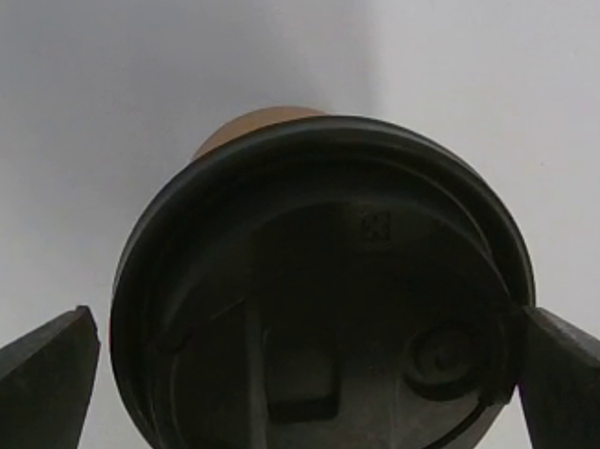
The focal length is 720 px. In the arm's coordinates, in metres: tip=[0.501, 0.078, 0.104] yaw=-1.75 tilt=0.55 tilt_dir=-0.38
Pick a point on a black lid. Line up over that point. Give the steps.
Black lid: at (326, 280)
Going straight down, the gripper lands at: (301, 324)
Gap right in the image ≈ 0.003 m
Gap up in the image ≈ 0.016 m
Image right, in the arm's axes = (cos(yaw), sin(yaw)) = (cos(-1.75), sin(-1.75)) = (-0.178, -0.984)
Image up, in the arm's axes = (-sin(yaw), cos(yaw)) = (0.984, -0.178)
Move = gap right × image right + gap up × image up = 0.003 × (-0.178, -0.984) + 0.016 × (0.984, -0.178) = (0.015, -0.006) m
New position = tip + move = (0.501, 0.078) + (0.015, -0.006) = (0.516, 0.072) m
Distance to move = √(0.015² + (-0.006)²) = 0.016 m
Lined up before moving (within 0.02 m)? 0.016 < 0.02, so yes
